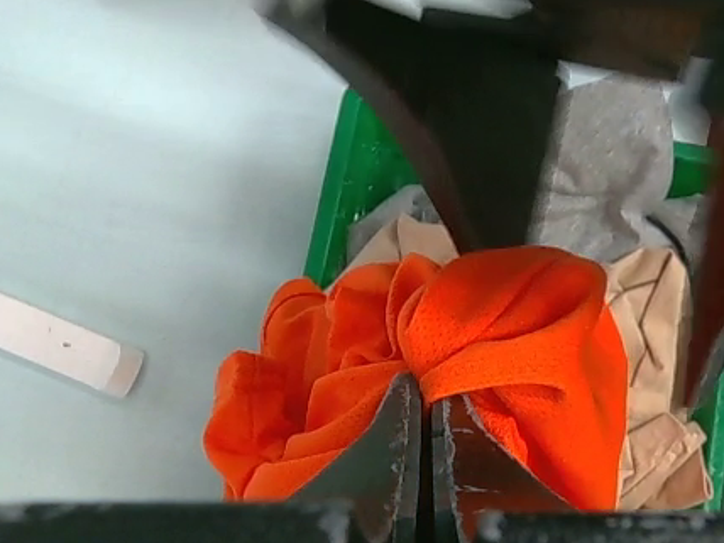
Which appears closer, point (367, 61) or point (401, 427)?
point (401, 427)

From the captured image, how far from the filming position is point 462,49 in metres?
0.167

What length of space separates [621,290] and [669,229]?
0.051 meters

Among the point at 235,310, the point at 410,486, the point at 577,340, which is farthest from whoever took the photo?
the point at 235,310

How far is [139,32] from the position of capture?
0.462m

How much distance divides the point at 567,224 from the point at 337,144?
0.453 ft

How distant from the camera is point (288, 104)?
17.69 inches

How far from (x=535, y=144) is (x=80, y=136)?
34.5cm

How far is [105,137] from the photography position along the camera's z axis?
0.448m

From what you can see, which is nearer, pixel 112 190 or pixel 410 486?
pixel 410 486

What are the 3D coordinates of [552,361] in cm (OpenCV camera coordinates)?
(4.0, 1.9, 13.4)

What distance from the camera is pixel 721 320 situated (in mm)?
143

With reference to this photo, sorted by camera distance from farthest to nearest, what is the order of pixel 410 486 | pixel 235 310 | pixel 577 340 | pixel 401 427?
pixel 235 310
pixel 577 340
pixel 401 427
pixel 410 486

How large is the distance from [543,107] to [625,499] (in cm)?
24.9

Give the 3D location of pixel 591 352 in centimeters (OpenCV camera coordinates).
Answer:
(5.2, 1.8, 14.4)

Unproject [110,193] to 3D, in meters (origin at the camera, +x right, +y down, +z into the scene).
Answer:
(-0.157, -0.048, 0.440)

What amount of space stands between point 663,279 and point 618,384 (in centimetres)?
23.8

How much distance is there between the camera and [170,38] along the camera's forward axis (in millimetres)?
461

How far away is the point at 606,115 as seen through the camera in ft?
1.153

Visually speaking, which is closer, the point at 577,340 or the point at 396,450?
the point at 396,450

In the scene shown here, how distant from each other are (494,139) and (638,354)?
0.234m

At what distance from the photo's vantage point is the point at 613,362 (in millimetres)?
155

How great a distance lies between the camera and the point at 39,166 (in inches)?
17.52
